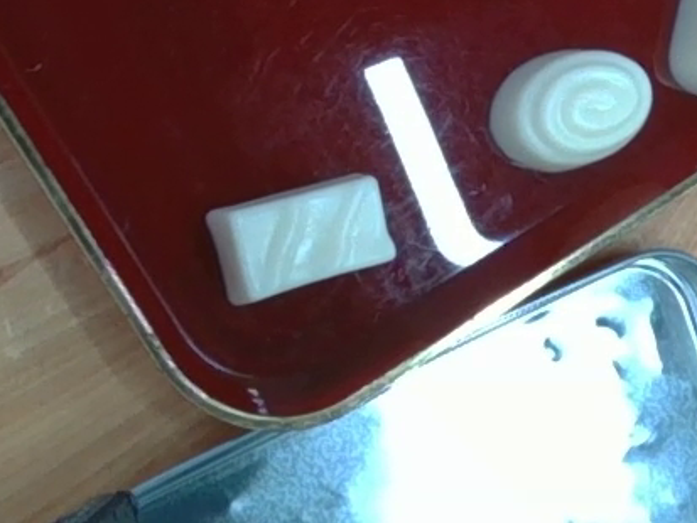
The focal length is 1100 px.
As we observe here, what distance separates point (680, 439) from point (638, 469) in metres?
0.014

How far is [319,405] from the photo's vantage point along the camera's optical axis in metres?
0.230

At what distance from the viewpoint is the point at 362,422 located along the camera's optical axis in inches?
9.88

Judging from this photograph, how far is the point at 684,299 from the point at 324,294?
9.3cm

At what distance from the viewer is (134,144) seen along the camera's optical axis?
0.236 meters

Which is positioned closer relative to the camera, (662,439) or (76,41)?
(76,41)

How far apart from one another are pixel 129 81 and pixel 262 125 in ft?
0.094

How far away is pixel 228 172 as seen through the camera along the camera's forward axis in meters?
0.242

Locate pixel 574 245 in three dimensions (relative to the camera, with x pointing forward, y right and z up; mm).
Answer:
(249, 52, 3)

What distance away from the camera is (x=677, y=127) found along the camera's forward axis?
0.269m

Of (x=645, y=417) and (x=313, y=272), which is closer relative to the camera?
(x=313, y=272)

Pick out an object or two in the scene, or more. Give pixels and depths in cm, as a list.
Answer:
- red tray (113, 2): 23.6 cm

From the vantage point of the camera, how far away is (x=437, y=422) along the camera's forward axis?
0.840 feet

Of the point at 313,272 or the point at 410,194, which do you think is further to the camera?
the point at 410,194

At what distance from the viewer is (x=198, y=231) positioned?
24.0 centimetres

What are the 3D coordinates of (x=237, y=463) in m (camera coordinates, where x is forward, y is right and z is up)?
(0.243, -0.024, -0.045)

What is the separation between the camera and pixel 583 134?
0.250m

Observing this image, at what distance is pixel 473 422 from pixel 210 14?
108 millimetres
